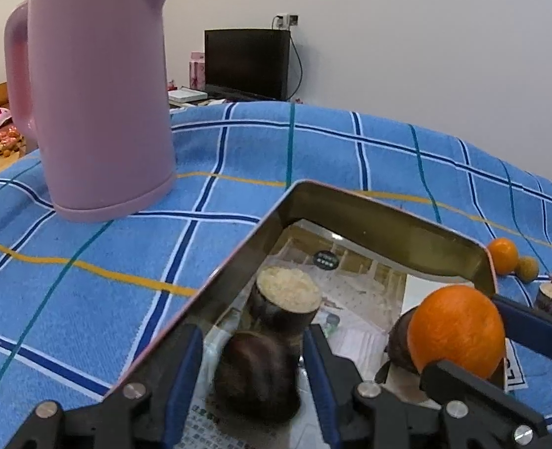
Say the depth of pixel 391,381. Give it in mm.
141 millimetres
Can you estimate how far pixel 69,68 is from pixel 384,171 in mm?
313 millimetres
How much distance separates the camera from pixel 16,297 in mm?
148 millimetres
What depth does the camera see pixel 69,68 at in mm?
166 millimetres
